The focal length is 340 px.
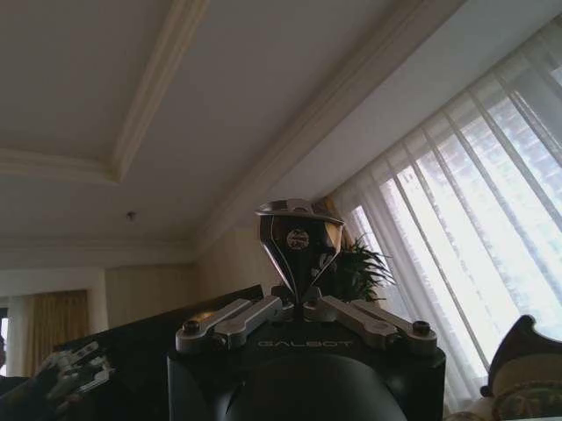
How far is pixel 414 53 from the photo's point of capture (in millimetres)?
1748

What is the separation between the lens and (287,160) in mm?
2477

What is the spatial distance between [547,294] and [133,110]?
2610 millimetres

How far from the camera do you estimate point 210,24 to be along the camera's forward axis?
60.56 inches

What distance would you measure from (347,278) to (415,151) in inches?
47.15

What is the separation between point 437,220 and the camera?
8.138 feet

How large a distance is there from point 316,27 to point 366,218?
1.703 meters

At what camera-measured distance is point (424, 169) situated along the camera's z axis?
2580 millimetres

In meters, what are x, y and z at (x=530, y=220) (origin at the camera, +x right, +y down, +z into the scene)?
(1.513, 0.049, 2.032)

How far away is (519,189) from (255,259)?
1970mm

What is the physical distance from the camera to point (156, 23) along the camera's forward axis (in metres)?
1.582

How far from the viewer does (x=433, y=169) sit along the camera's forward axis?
252.4cm

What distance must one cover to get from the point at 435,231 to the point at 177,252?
7.760 ft

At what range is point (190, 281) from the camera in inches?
138.52

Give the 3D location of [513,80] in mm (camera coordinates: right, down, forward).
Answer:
(1491, -837, 2152)

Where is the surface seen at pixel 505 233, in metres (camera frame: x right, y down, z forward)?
(1.429, 0.134, 2.136)

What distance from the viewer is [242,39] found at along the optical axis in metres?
1.654

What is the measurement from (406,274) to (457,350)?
1.998 feet
